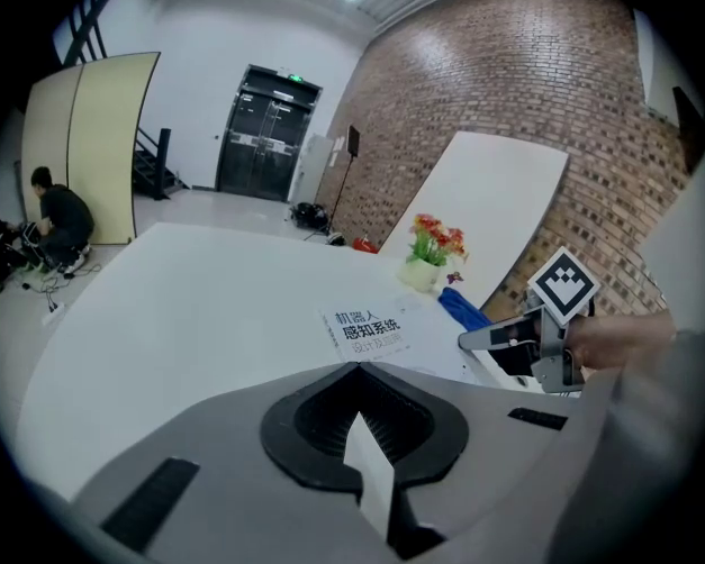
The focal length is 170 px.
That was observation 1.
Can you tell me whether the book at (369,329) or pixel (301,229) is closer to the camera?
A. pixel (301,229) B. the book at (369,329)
B. the book at (369,329)
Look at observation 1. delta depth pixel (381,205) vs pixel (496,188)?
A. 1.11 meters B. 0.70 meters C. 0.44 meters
A. 1.11 meters
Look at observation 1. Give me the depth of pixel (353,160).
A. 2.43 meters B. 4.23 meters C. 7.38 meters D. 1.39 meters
A. 2.43 meters
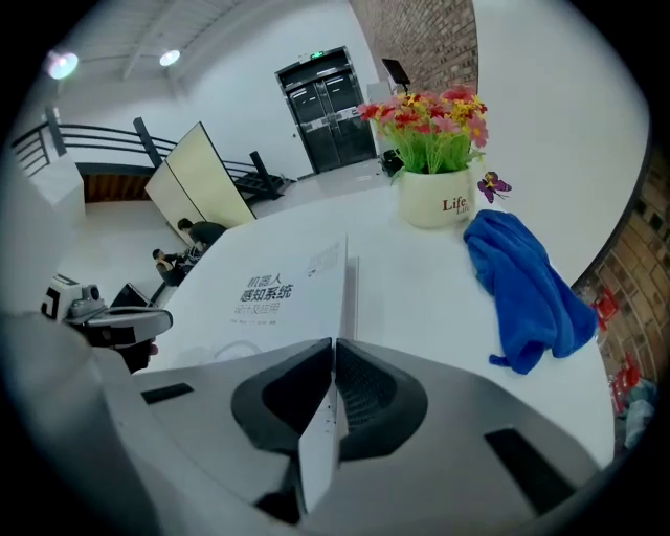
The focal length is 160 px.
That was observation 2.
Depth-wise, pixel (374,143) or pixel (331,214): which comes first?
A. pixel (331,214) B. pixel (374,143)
A. pixel (331,214)
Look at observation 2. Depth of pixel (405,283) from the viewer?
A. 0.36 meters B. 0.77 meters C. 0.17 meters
C. 0.17 meters
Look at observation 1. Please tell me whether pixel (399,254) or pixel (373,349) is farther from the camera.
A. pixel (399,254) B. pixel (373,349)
A. pixel (399,254)
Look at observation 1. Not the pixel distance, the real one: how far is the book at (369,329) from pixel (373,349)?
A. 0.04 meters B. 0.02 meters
A. 0.04 meters
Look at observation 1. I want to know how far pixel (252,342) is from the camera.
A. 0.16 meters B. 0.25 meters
A. 0.16 meters
